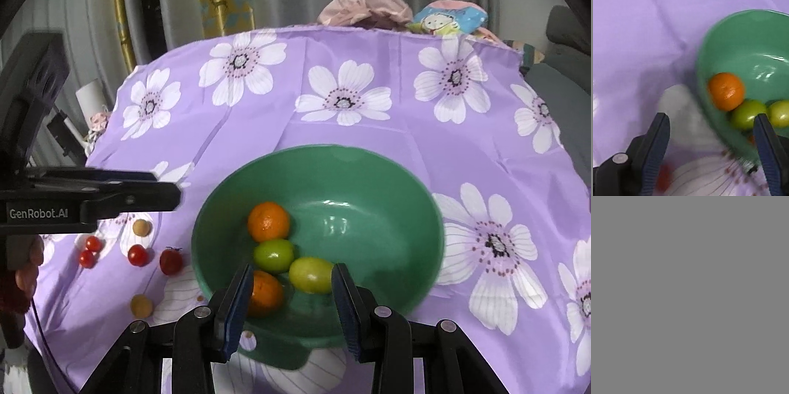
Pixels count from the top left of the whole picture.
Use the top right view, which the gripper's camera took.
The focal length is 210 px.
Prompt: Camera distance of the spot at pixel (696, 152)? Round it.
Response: 21 cm

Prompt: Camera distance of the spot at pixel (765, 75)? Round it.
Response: 28 cm

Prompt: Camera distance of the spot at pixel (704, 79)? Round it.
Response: 19 cm

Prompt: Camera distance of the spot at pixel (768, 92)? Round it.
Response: 27 cm

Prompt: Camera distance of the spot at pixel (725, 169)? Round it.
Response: 20 cm

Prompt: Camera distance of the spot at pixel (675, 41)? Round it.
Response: 28 cm

